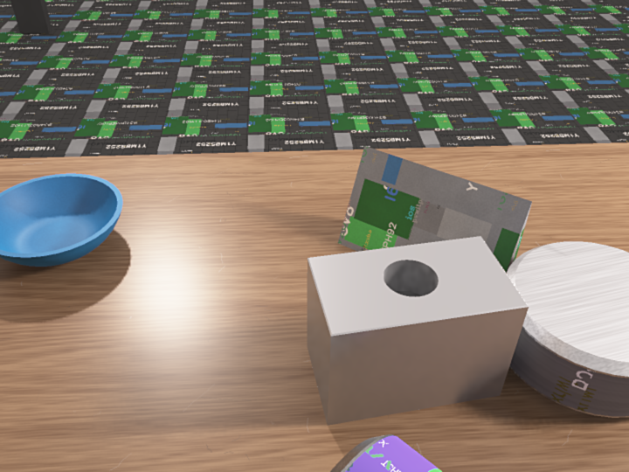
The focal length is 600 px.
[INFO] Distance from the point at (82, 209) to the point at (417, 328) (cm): 23.1
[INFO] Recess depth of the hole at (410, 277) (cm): 1.8
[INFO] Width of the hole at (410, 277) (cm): 2.2
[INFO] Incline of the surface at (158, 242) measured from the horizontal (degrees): 0
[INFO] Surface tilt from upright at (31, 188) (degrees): 25
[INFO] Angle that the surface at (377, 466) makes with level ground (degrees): 7
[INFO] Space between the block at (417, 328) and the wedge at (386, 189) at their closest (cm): 1.9
